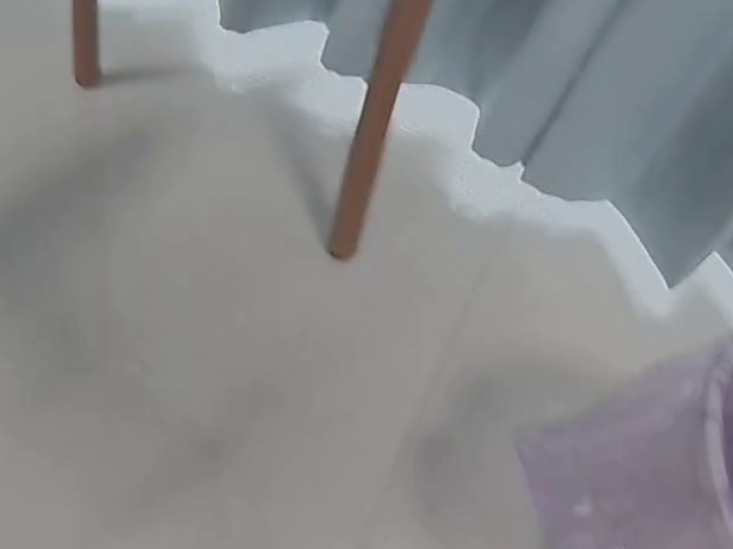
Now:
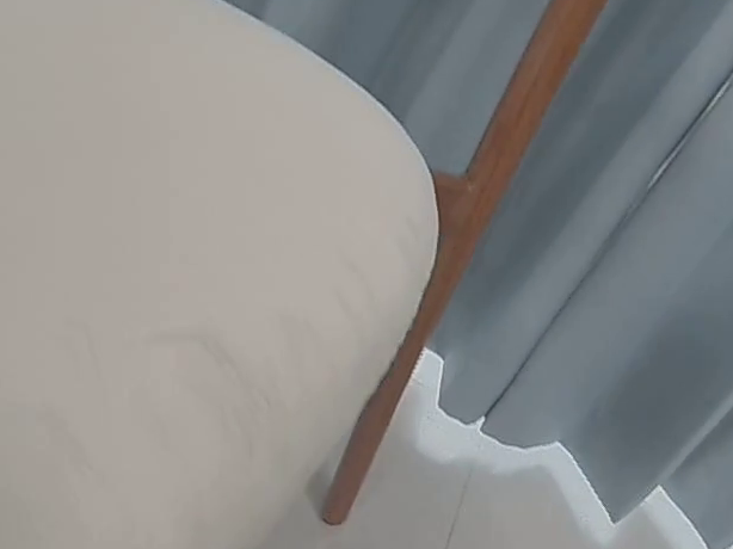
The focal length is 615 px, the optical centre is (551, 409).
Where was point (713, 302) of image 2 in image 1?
out of view
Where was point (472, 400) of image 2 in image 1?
[508, 138]
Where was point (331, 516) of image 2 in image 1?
[337, 247]
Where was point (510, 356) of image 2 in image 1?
[551, 80]
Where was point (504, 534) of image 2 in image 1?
[543, 288]
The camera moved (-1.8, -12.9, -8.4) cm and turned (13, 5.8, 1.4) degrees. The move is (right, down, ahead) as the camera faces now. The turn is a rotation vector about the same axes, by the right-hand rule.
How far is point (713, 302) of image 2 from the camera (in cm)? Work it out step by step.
Match in image 1: out of view, so can't triangulate
Depth by eye: about 68.1 cm
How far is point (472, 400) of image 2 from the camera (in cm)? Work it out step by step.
Match in image 1: (508, 138)
Lens distortion: too large to triangulate
Depth by eye: about 74.2 cm
